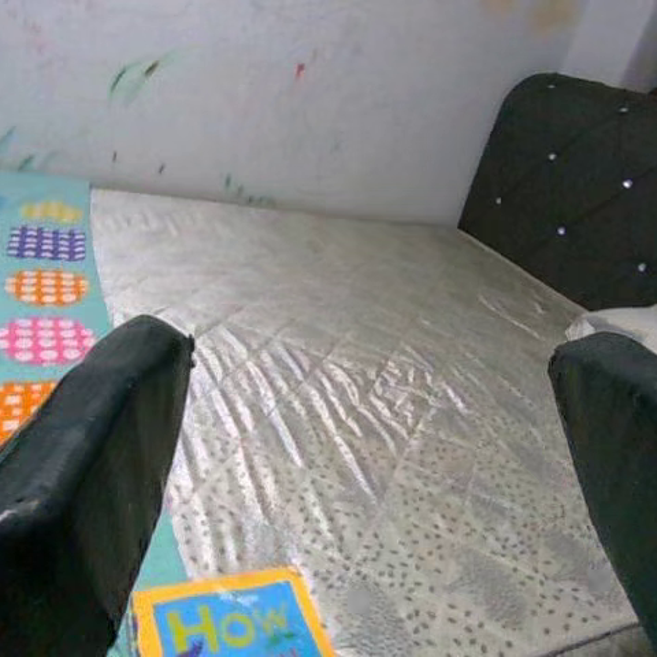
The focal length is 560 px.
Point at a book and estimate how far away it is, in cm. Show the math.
Pixel: (230, 624)
Endpoints: (133, 612), (316, 612)
Size in pixels = 316 - 133 = 183 px
Physical size ≈ 16.1 cm
Distance = focal length × physical size / size in pixels = 560 × 16.1 / 183 = 49.3 cm
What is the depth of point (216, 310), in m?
0.959
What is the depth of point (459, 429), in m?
0.835
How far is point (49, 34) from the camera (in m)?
1.175
